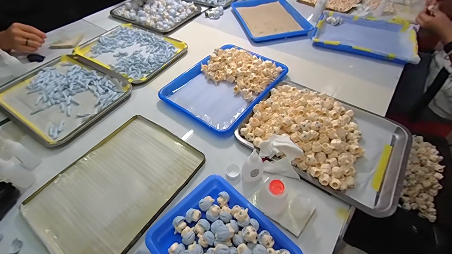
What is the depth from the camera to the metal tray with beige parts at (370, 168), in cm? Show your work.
Edge pixels: (251, 112), (402, 190)
Physical span across the line of sight ≈ 39.0 cm
Apparent span = sqrt((402 - 251)^2 + (190 - 112)^2) = 170 px
Focal length ≈ 210 px
Distance from the camera = focal length * physical span / apparent span = 210 * 39.0 / 170 = 48.2 cm
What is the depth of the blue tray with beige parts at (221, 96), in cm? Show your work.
Edge pixels: (158, 95), (288, 69)
Physical span across the line of sight ≈ 38.6 cm
Apparent span = sqrt((288 - 158)^2 + (95 - 69)^2) = 133 px
Distance from the camera = focal length * physical span / apparent span = 210 * 38.6 / 133 = 60.9 cm
